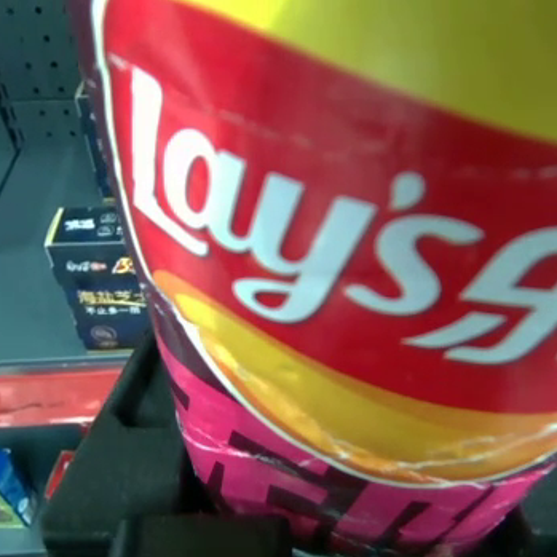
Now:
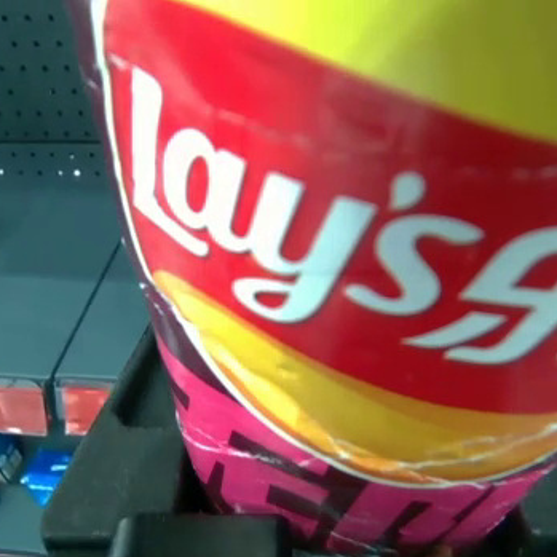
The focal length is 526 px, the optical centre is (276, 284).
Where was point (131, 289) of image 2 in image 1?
[7, 263]
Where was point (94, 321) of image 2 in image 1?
out of view
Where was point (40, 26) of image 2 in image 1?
out of view
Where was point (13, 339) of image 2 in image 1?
out of view
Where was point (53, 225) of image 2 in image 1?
out of view
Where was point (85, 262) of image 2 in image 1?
out of view
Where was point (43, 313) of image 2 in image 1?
out of view
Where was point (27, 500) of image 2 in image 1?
out of view
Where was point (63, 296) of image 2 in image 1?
out of view
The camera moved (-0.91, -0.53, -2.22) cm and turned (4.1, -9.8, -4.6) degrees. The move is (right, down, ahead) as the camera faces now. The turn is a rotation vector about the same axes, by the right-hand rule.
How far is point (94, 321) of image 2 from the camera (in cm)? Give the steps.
Same point in image 1: out of view, so can't triangulate
Depth by eye ≈ 46.9 cm
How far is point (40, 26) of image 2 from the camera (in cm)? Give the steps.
Same point in image 1: out of view, so can't triangulate
Depth by eye ≈ 53.0 cm
